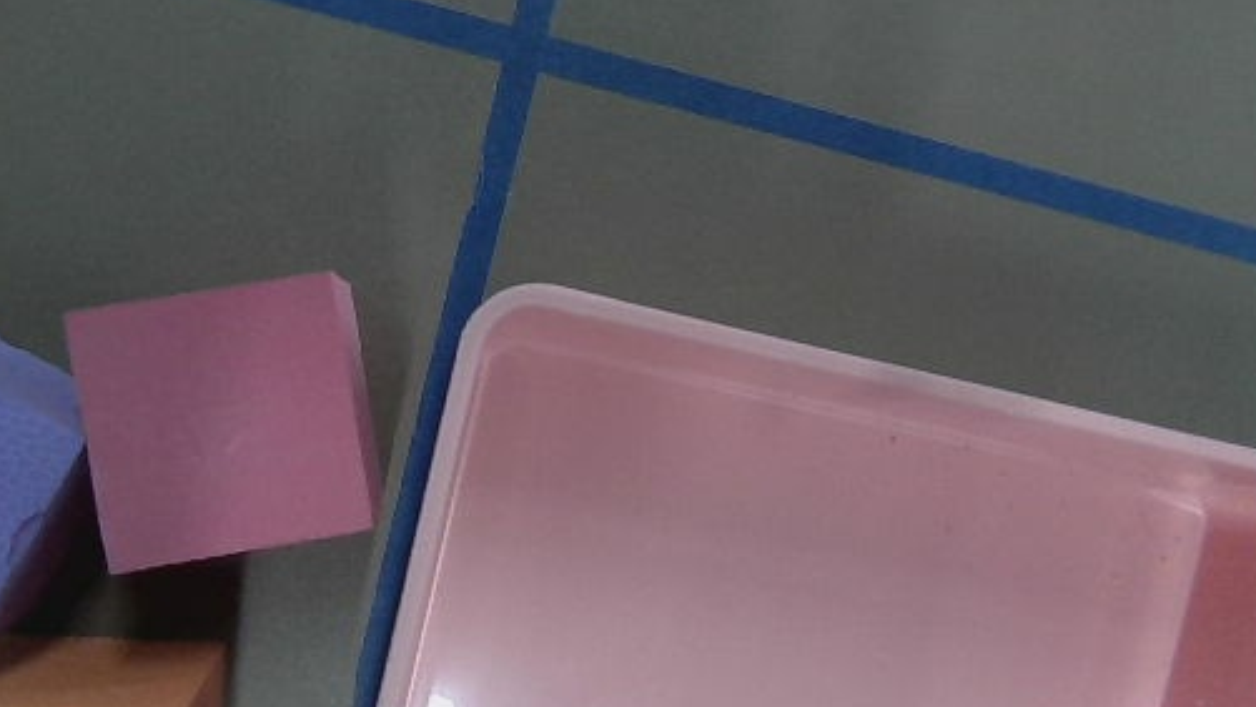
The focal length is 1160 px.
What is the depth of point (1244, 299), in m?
0.34
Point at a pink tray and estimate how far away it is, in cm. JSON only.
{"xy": [828, 685], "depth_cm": 33.2}
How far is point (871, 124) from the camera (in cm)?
32.3
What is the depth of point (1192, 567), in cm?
34.0
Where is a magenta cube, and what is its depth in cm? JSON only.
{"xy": [221, 397], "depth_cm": 24.9}
